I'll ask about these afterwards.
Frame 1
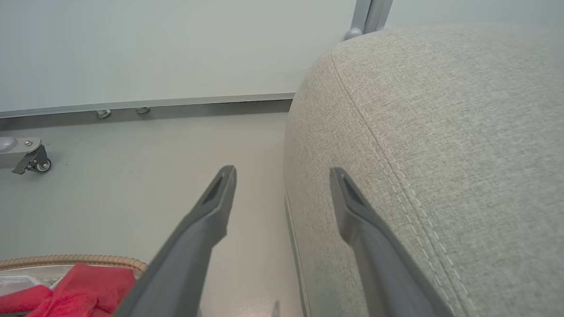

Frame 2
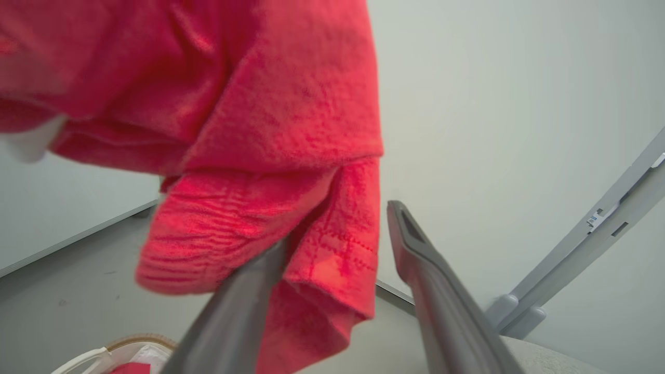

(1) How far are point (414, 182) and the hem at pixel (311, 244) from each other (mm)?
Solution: 534 millimetres
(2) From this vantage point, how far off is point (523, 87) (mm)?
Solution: 449 millimetres
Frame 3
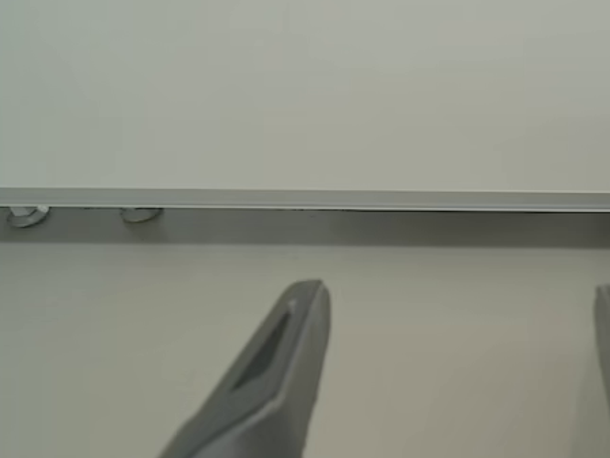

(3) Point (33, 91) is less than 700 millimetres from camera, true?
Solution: Yes
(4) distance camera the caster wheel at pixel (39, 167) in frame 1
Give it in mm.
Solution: 511 millimetres
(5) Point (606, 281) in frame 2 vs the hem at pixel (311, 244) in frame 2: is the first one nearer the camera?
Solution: No
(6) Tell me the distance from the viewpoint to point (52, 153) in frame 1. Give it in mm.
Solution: 569 millimetres
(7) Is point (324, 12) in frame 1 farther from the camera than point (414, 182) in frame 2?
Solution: No
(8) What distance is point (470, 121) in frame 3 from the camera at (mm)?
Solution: 504 millimetres
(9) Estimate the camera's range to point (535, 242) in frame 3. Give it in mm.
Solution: 597 millimetres
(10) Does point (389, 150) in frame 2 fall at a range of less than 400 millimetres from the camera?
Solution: No
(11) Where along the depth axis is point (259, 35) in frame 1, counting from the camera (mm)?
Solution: 502 millimetres
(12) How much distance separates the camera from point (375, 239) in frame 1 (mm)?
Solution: 73 millimetres
